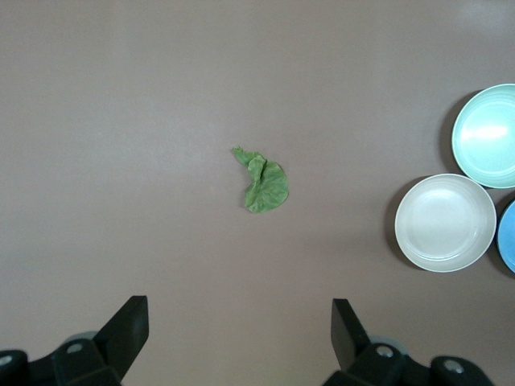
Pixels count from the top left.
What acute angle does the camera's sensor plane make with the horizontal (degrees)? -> 5
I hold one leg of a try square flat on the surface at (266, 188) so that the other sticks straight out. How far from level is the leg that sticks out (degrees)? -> 89
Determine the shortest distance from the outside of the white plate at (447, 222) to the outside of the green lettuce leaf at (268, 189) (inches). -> 8.5
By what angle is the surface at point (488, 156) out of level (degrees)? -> 3
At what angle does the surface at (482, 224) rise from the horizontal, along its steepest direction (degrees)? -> 30
